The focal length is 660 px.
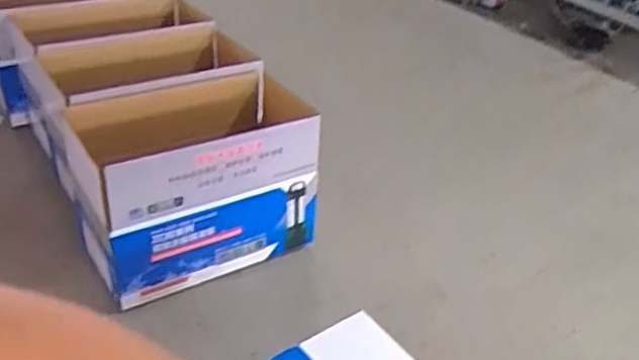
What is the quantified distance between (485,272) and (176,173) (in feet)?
2.084

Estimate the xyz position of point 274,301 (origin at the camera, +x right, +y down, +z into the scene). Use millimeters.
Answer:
(-88, 238, 1284)

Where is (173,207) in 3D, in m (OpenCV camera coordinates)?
(-0.232, 0.044, 1.047)

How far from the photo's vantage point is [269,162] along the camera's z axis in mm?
1113

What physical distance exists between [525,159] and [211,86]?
0.814 m

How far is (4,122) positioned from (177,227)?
65.3cm

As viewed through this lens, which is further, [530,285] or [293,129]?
[530,285]

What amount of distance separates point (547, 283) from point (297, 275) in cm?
49.7

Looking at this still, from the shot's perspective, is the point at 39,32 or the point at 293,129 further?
the point at 39,32

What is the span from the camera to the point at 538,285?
1.294 metres

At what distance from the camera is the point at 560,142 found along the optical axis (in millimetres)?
1727

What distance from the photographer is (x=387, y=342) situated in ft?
2.857

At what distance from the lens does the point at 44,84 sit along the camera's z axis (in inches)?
49.26

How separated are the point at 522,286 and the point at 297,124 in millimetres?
558

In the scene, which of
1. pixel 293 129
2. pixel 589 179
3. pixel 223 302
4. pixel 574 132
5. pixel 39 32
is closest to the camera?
pixel 293 129

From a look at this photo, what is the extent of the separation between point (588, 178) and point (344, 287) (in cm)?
73.3

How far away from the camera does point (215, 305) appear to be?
1.221 meters

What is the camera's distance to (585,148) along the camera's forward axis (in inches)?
68.89

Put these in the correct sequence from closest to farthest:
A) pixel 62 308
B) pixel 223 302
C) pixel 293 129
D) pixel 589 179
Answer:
pixel 62 308
pixel 293 129
pixel 223 302
pixel 589 179

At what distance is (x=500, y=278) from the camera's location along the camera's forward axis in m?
1.285

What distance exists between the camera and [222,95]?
1.226m

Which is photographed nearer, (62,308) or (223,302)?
(62,308)

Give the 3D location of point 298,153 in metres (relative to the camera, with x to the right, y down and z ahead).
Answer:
(-0.036, -0.046, 1.134)
